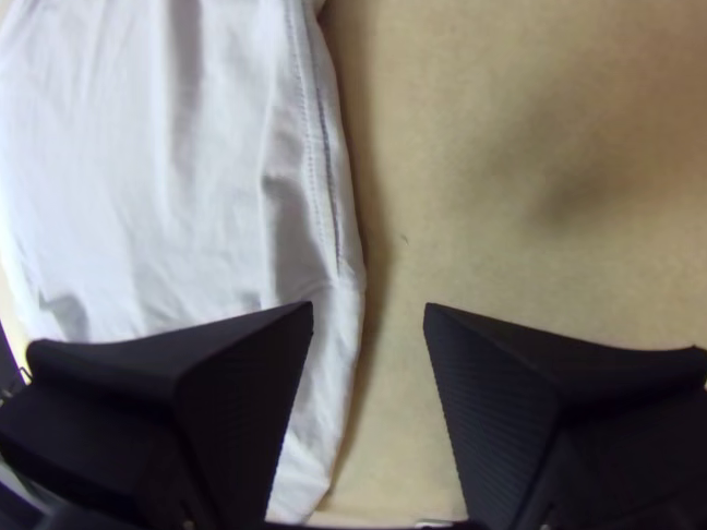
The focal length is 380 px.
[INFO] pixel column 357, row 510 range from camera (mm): 215
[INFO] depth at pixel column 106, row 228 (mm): 225
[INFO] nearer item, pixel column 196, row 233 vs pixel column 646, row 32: pixel column 646, row 32
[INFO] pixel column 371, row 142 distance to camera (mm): 138
